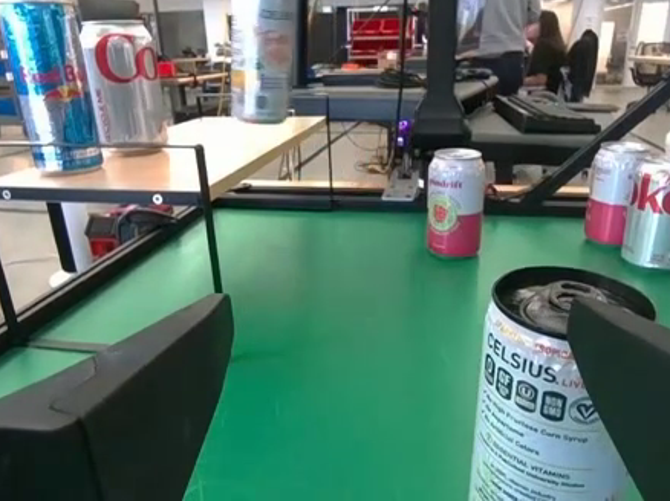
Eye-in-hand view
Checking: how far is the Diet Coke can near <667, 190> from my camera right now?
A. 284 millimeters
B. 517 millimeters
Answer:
B. 517 millimeters
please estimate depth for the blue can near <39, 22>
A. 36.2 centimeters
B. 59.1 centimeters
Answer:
A. 36.2 centimeters
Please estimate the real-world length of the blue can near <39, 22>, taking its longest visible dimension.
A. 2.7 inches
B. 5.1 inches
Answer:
B. 5.1 inches
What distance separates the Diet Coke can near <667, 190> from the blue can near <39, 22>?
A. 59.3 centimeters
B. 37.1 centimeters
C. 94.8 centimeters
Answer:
A. 59.3 centimeters
